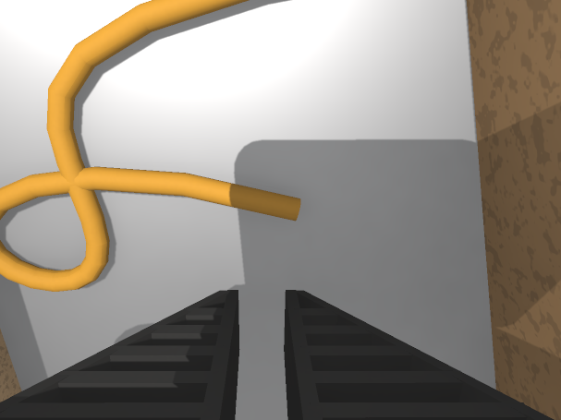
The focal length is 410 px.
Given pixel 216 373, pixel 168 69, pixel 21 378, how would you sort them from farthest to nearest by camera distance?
pixel 21 378 → pixel 168 69 → pixel 216 373

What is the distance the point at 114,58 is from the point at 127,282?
50 millimetres

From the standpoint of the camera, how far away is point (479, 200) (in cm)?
9.1

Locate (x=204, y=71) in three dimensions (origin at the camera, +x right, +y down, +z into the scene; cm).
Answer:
(-1.5, -2.7, 8.1)

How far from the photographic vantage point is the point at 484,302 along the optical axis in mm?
100

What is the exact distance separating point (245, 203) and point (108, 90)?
0.036 m

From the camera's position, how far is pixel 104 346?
4.04 inches

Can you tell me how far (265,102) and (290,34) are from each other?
0.014 metres

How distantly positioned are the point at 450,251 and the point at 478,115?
31 mm

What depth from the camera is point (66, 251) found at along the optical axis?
9.4 centimetres

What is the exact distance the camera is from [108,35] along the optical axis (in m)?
0.074

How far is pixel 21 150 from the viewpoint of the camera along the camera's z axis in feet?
0.280

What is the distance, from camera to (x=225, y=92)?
0.271ft

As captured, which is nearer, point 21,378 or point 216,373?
point 216,373

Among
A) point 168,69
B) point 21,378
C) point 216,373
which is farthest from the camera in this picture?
point 21,378

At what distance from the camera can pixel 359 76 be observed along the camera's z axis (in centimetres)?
8.2

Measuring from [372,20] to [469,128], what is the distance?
0.030 meters

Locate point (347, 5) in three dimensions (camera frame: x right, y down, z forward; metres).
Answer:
(0.013, -0.039, 0.078)

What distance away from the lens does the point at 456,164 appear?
89 mm

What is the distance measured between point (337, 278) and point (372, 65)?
0.156 feet

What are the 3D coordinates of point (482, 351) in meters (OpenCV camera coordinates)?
(0.051, 0.035, 0.105)
